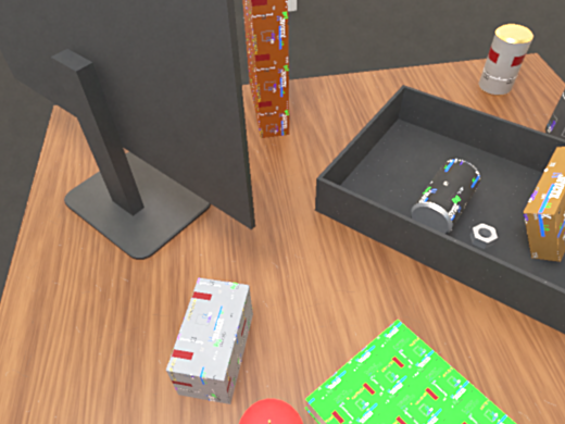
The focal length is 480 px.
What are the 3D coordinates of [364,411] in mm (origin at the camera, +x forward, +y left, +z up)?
(550, -95, -232)

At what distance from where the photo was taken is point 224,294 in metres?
0.61

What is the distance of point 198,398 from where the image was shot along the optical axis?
59.2 centimetres

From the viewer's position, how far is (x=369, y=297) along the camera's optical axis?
687 millimetres

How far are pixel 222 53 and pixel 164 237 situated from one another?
39.9cm

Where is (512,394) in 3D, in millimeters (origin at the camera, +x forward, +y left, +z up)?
(592, -284, -226)

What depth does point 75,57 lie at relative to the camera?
60.7cm

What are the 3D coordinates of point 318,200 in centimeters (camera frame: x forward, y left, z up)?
(77.6, -5.8, 1.8)

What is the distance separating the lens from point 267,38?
778 mm

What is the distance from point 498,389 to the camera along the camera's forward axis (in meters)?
0.59

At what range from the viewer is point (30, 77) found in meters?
0.78

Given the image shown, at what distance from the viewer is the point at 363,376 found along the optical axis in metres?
0.58

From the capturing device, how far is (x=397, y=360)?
1.938 ft
